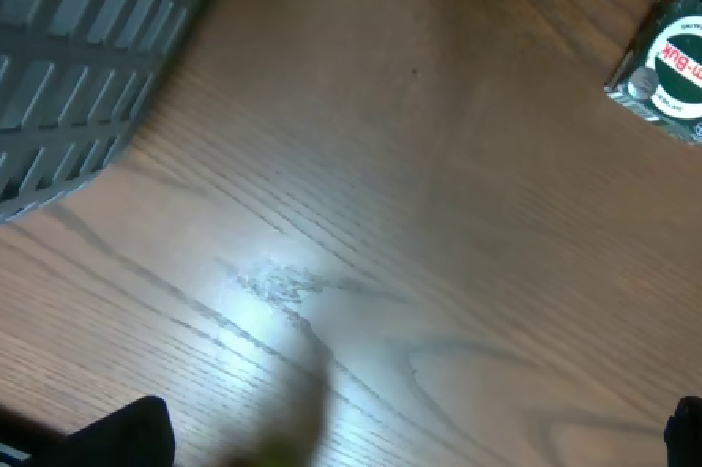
I need to move sideways to line up with the grey basket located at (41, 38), and the move is 0.115 m left.
Measured left/right from the fingertips, the green tin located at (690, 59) sits 0.155 m right.
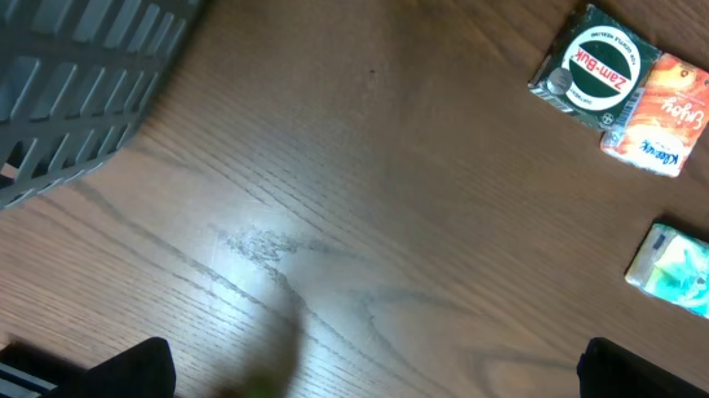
I need to move sideways to line up with the teal packet located at (685, 272), and the move is 0.238 m right.
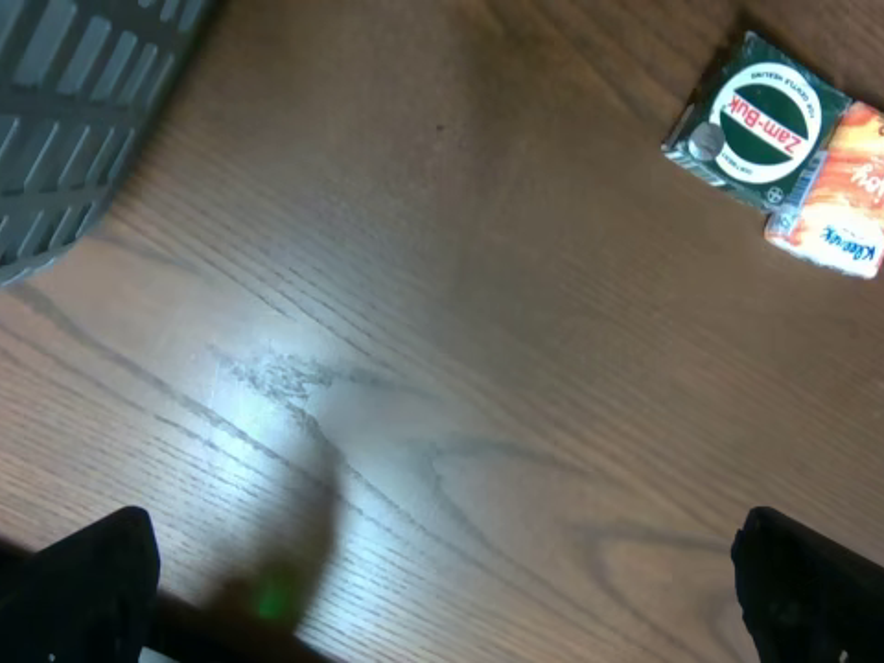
I need to move sideways to line up with the teal packet located at (754, 127), and the move is 0.152 m right.
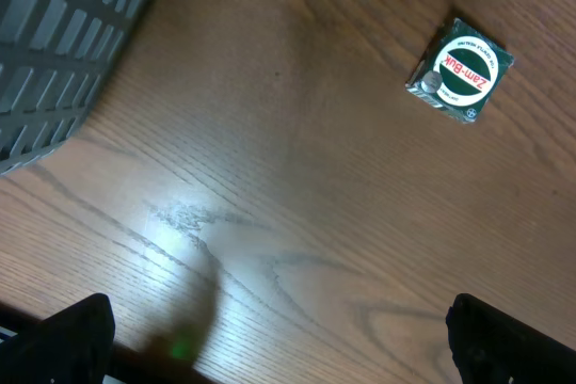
I need to move sideways to line up with the grey basket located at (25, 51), and the move is 0.115 m left.
